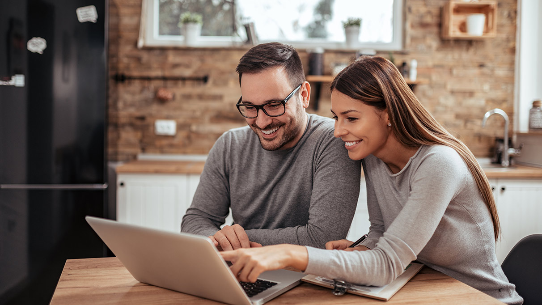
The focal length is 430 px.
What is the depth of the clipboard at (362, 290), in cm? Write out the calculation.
Opposite edges: (301, 280), (423, 266)
Real size ≈ 26.6 cm
Size in pixels = sqrt((423 - 301)^2 + (280 - 266)^2) = 123 px
Depth = focal length * real size / size in pixels = 430 * 26.6 / 123 = 93.0 cm
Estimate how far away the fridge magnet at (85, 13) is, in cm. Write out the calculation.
Opposite edges: (76, 13), (97, 13)
Real size ≈ 12.3 cm
Size in pixels = 97 - 76 = 21 px
Depth = focal length * real size / size in pixels = 430 * 12.3 / 21 = 251.9 cm
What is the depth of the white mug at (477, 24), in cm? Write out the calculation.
Opposite edges: (476, 13), (476, 36)
Real size ≈ 16.1 cm
Size in pixels = 36 - 13 = 23 px
Depth = focal length * real size / size in pixels = 430 * 16.1 / 23 = 301.0 cm
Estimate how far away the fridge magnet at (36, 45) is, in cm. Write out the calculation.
Opposite edges: (26, 45), (47, 45)
Real size ≈ 11.5 cm
Size in pixels = 47 - 26 = 21 px
Depth = focal length * real size / size in pixels = 430 * 11.5 / 21 = 235.5 cm
